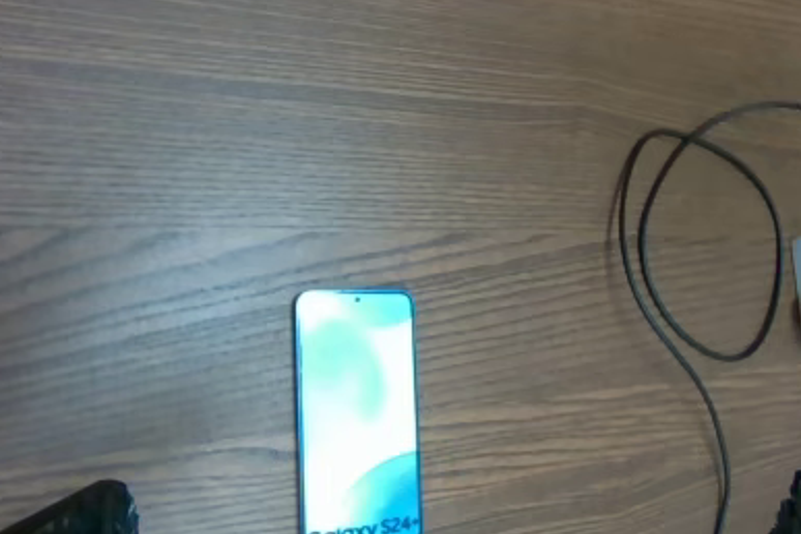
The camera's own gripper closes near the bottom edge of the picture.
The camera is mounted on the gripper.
Lining my fingers up with the phone at <357, 402> takes a sideways move of 2.6 inches to the left.
The gripper's remaining advance to be level with the phone at <357, 402> is 10.4 inches.
